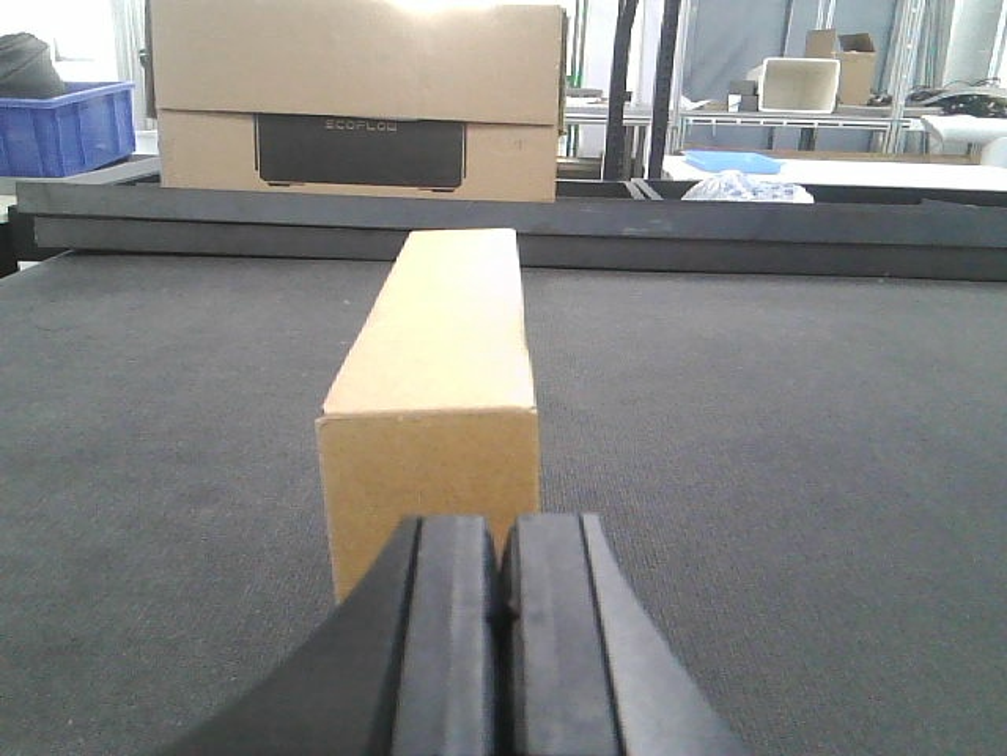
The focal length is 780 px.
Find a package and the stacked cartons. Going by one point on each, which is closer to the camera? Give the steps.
Package: pixel (435, 396), depth ≈ 18.6 cm
Stacked cartons: pixel (353, 103), depth ≈ 89.0 cm
Compare the depths: 18.6 < 89.0
Closer to the camera: package
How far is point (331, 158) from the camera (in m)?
0.910
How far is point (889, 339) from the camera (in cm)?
71.3
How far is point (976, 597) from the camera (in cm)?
36.4
